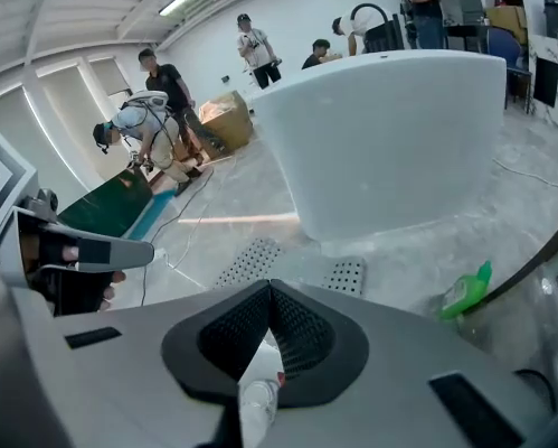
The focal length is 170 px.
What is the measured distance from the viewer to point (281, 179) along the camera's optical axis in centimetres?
109.3

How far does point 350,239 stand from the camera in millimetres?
645

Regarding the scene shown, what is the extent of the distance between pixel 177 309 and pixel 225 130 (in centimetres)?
209.3

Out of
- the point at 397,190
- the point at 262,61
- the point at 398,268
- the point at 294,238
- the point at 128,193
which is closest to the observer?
the point at 397,190

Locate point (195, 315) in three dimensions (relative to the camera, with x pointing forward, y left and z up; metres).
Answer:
(0.070, 0.038, -0.044)

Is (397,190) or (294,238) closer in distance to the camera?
(397,190)

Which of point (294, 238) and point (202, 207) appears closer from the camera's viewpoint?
point (294, 238)

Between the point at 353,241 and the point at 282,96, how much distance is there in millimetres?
556

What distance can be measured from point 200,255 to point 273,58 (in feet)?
9.352

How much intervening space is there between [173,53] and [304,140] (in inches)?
188.29

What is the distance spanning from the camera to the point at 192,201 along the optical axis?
53.52 inches

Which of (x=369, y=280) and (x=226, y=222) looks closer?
(x=369, y=280)

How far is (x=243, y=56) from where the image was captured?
172.2 centimetres

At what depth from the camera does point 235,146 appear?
6.186 ft

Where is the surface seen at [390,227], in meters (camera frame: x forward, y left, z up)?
(0.584, -0.424, -0.025)

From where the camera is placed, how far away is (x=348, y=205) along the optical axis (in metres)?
0.519

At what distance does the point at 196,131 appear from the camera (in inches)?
66.85

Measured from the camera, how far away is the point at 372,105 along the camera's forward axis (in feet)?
0.932

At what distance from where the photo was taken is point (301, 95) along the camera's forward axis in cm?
29.1

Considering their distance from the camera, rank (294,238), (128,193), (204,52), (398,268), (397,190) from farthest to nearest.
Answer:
(204,52) → (128,193) → (294,238) → (398,268) → (397,190)

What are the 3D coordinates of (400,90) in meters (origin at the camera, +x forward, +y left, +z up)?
(0.246, -0.266, 0.270)

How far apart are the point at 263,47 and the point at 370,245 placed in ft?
9.419

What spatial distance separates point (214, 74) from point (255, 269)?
429.2 cm
